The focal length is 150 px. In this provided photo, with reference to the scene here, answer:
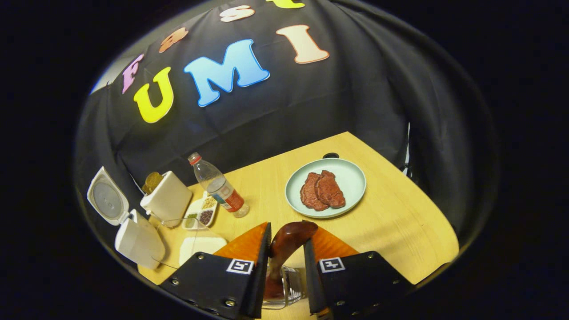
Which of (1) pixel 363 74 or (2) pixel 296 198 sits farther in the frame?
(1) pixel 363 74

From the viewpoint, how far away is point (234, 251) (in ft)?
0.278

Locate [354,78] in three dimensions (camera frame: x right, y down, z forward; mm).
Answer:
(314, -437, 489)

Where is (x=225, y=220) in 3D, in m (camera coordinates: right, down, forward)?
(-0.182, 0.197, 0.371)

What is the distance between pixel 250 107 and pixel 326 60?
1.402 feet

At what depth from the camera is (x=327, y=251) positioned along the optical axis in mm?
86

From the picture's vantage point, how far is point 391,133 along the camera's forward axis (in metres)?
0.563

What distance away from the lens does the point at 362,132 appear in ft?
2.000

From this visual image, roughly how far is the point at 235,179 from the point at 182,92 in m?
0.564

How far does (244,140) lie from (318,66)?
51.3cm

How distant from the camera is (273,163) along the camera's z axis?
556 mm

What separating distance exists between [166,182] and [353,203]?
2.156 feet

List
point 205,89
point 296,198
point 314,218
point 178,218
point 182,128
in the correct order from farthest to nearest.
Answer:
point 182,128, point 205,89, point 178,218, point 296,198, point 314,218

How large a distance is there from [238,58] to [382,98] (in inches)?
27.31

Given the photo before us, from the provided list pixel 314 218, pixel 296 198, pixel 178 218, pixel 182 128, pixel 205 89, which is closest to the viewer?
pixel 314 218

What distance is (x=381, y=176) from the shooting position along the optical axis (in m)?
0.298

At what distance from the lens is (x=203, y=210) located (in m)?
0.427

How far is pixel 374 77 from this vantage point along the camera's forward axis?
1.493 ft

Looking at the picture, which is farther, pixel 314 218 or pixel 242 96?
pixel 242 96

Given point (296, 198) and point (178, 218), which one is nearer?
point (296, 198)

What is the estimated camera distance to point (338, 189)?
0.294m

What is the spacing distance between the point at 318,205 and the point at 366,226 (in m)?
0.115

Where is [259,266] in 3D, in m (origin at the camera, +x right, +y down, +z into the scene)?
(-0.017, 0.080, 0.071)
